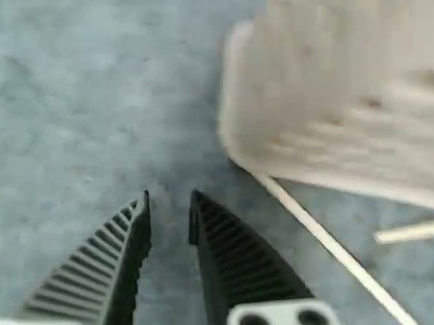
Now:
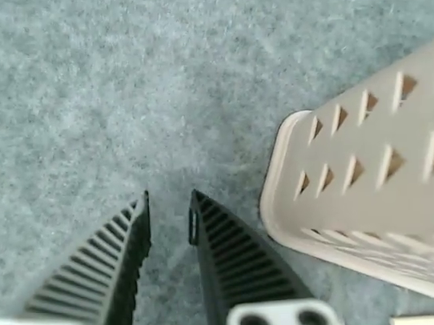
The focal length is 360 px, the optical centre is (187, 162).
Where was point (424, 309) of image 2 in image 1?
[411, 219]
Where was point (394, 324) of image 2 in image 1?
[379, 241]
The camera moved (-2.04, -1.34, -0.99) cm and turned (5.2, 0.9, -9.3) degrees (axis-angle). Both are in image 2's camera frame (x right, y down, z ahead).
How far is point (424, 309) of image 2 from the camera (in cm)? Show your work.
Match in image 1: (411, 219)
Lens distortion: small
Without the rotation = (411, 219) rotated by (-5.2, -0.9, 9.3) degrees = (393, 288)
Shift in x = 393 - 424 = -31 px
Pixels from centre = 393 - 187 = 206 px
Depth = (focal length · move right - pixels from centre · move ahead) / shift = (360 · (-2.04) - 206 · (-0.99)) / (-31) = (-734.4 - (-203.94)) / (-31) = -530.46 / (-31) = 17.1 cm
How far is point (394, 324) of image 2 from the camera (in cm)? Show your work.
Match in image 1: (379, 241)
Lens distortion: small
Without the rotation = (379, 241) rotated by (-5.2, -0.9, 9.3) degrees = (359, 306)
Shift in x = 359 - 394 = -35 px
Pixels from centre = 359 - 187 = 172 px
Depth = (focal length · move right - pixels from centre · move ahead) / shift = (360 · (-2.04) - 172 · (-0.99)) / (-35) = (-734.4 - (-170.28)) / (-35) = -564.12 / (-35) = 16.1 cm
